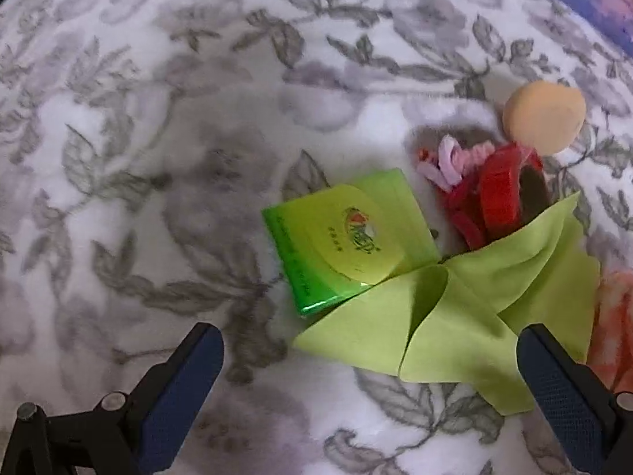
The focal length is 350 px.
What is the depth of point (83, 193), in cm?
14.8
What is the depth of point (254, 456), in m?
0.126
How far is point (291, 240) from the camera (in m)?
0.136
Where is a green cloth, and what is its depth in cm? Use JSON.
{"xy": [444, 309], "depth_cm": 12.2}
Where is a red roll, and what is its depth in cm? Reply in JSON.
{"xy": [502, 185], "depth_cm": 14.6}
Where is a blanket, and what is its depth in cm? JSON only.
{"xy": [139, 119], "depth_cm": 16.6}
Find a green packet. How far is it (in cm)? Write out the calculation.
Pixel: (347, 245)
Opposite edges: (282, 268), (422, 215)
Apparent size = √((422 - 282)² + (268 - 215)²) = 150 px
True size ≈ 6.1 cm
Depth = focal length · true size / apparent size = 350 · 6.1 / 150 = 14.2 cm
